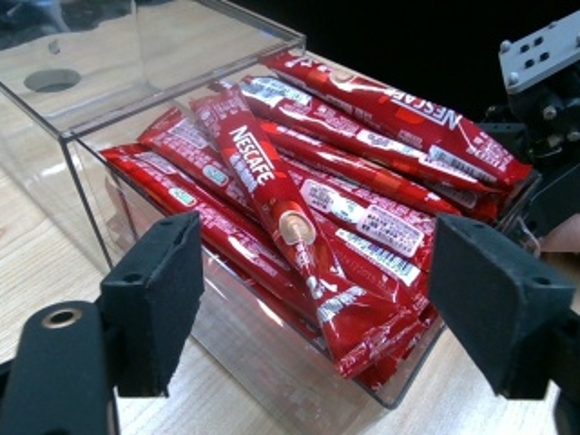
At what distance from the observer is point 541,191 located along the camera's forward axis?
0.721 ft

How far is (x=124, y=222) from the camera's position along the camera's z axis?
0.188 metres

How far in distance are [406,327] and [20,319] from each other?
21.2 cm

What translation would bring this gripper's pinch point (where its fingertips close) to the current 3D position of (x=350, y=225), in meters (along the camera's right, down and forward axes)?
(0.018, -0.003, 0.049)

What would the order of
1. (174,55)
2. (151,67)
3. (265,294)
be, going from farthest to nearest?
(151,67) > (174,55) > (265,294)

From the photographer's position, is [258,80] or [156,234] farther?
[258,80]

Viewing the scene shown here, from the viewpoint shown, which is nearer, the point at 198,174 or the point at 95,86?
the point at 198,174

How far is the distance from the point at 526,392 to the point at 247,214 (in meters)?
0.112

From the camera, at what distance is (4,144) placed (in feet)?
0.755

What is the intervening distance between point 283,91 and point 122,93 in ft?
0.713

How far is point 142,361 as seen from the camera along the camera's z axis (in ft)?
0.233

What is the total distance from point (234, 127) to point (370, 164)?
2.43 inches

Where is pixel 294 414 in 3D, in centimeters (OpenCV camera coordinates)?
(0.2, 8.9, 17.7)

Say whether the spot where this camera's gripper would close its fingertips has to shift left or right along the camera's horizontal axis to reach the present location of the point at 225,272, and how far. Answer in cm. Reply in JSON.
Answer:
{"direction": "left", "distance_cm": 3.1}

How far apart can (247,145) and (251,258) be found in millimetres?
49

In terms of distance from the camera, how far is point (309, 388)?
0.149 metres

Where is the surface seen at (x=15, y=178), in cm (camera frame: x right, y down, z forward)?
(-19.8, -2.8, 27.4)

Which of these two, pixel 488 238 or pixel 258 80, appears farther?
pixel 258 80

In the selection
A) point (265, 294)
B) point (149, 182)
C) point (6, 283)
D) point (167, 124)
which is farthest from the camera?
point (6, 283)

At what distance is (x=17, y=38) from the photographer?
267 millimetres

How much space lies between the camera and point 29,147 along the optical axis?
0.621ft

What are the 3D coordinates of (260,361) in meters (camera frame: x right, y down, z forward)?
(-0.013, 0.061, 0.167)

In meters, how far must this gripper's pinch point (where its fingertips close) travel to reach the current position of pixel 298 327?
0.039

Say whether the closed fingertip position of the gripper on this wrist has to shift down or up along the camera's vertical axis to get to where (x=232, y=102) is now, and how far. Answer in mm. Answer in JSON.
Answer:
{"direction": "up", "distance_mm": 61}

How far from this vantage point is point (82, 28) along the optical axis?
30.0cm

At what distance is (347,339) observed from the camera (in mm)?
111

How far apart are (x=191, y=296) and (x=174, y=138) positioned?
0.362 ft
